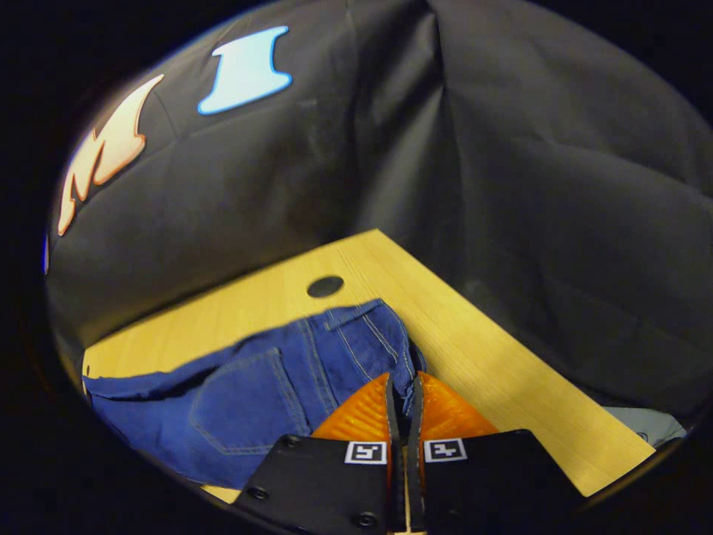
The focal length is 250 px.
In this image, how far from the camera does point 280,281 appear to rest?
388 millimetres

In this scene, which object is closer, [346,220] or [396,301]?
[396,301]

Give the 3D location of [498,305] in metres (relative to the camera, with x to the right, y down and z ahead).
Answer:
(0.391, 0.123, 0.571)

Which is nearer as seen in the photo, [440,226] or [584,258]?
[584,258]

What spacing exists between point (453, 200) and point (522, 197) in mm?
174

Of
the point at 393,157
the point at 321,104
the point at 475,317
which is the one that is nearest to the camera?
the point at 475,317

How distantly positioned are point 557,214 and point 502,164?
17.6cm

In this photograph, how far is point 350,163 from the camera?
408mm

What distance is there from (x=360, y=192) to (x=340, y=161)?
83 mm

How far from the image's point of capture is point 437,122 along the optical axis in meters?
0.428

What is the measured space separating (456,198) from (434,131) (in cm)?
20.1

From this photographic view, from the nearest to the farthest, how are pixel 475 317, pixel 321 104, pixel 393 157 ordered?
pixel 475 317
pixel 321 104
pixel 393 157

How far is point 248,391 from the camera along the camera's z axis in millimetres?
171

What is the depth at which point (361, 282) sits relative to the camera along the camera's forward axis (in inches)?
13.14

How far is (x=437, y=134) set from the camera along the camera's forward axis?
0.441 meters

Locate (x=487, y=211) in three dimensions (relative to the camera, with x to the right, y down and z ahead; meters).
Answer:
(0.311, -0.158, 0.502)

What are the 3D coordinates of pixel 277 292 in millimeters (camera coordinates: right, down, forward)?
(-127, 43, 362)

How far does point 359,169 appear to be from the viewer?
423 millimetres

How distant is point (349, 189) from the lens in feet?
1.425

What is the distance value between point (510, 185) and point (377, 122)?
0.327 m

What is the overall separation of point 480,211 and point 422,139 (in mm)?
246

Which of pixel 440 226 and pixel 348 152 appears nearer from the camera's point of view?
pixel 348 152

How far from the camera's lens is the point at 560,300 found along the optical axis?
392 mm
